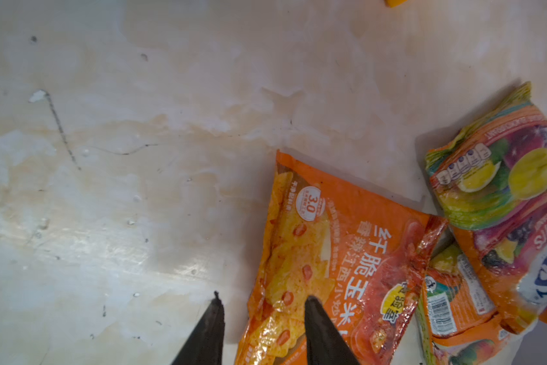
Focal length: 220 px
[request] After a 28 millimetres push forward along its pointing axis, is the end effector still shy of the orange packet at <331, 242>?
(A) Yes
(B) No
[reply] A
[request] Should the hand be moved left or right to match up with the orange packet at <331, 242>?
(A) right
(B) left
[reply] A
